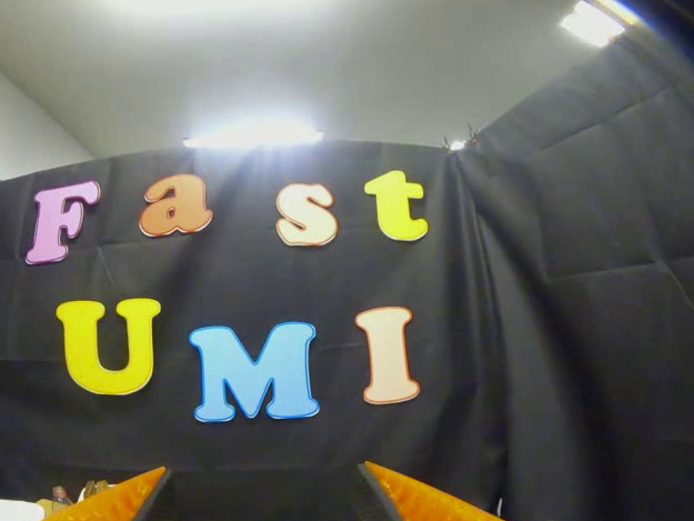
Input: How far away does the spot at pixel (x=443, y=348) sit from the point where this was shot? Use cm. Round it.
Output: 103 cm
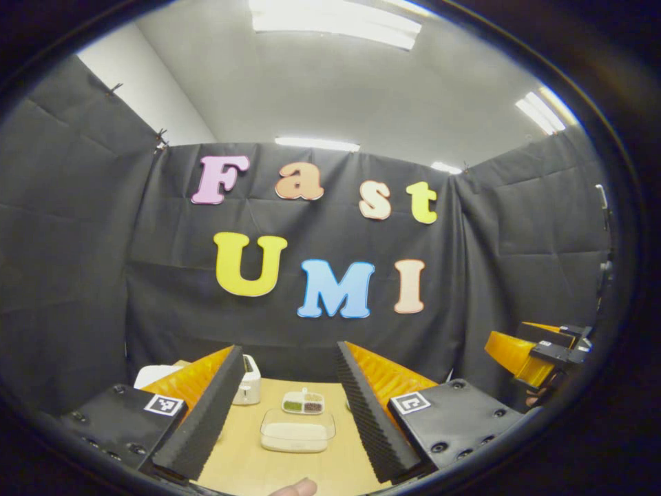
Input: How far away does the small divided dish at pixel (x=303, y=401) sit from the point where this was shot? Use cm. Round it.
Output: 70 cm
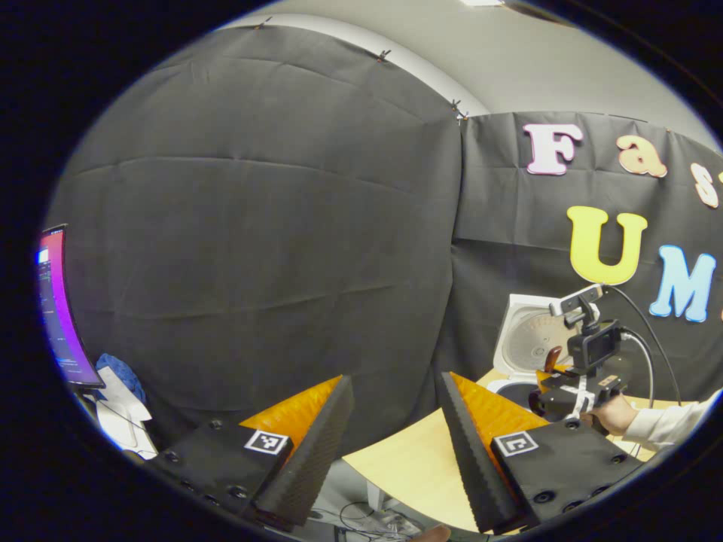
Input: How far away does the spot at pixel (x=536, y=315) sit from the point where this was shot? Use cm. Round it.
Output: 46 cm
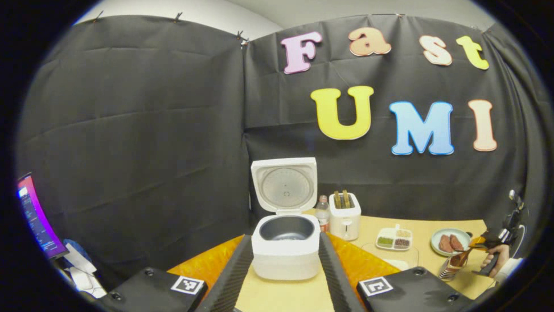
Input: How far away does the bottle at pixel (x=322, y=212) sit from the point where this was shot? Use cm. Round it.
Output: 78 cm
